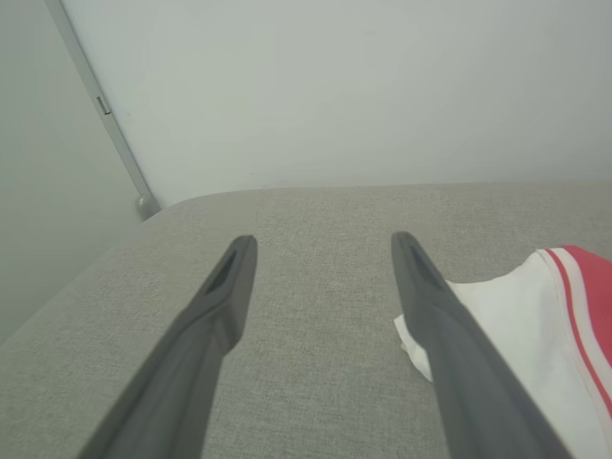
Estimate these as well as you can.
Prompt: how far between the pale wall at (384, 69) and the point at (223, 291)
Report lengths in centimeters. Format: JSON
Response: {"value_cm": 53.5}

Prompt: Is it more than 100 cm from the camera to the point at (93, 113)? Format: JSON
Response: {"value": false}

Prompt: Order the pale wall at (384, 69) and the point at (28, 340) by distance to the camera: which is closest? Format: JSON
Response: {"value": "point at (28, 340)"}

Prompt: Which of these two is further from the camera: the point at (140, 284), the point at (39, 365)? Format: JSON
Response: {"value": "point at (140, 284)"}

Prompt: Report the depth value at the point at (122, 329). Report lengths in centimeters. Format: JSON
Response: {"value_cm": 29.0}

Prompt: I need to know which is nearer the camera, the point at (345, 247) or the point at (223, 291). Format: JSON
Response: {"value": "point at (223, 291)"}

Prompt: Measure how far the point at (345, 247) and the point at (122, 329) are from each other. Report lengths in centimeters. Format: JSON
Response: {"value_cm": 19.8}

